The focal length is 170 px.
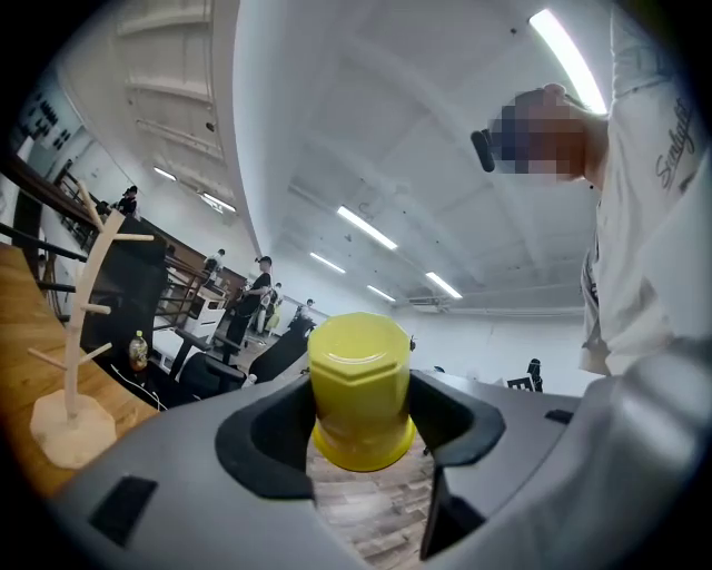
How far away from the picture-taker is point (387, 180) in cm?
279.6

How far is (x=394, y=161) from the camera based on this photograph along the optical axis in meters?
2.404

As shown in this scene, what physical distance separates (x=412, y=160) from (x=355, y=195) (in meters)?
1.452

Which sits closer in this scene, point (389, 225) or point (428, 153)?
point (428, 153)

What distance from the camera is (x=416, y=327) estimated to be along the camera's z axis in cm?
614.1

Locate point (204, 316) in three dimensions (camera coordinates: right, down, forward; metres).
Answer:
(-1.162, 0.221, 0.984)

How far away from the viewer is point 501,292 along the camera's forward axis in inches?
159.90

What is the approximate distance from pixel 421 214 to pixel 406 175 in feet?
3.016

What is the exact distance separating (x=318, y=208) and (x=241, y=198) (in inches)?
85.09

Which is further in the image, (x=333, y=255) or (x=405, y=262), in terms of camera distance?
(x=333, y=255)

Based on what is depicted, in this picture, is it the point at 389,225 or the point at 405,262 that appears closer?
the point at 389,225

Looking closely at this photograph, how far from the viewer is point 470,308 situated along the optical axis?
4594mm

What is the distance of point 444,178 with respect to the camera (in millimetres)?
2326

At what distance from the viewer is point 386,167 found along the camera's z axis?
2.546 metres

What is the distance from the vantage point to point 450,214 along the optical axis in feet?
9.613

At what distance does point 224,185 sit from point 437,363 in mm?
8648

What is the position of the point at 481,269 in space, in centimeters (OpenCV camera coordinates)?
(330.8, -47.2, 397.2)

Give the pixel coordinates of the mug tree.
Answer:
(78, 321)
